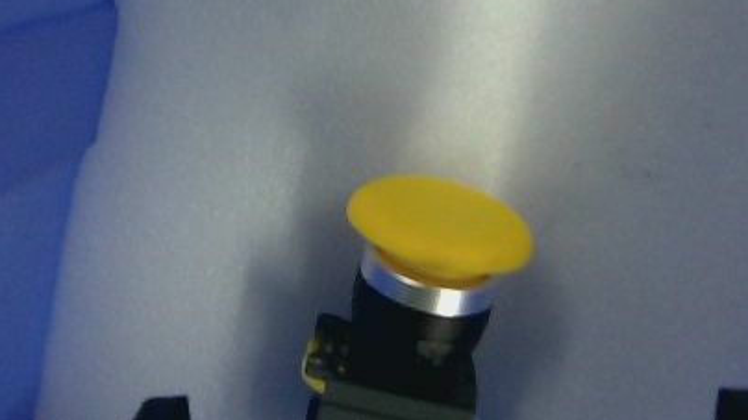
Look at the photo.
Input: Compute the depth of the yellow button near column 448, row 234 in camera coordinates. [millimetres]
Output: ~187 mm
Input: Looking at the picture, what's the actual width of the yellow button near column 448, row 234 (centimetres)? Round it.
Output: ~4 cm
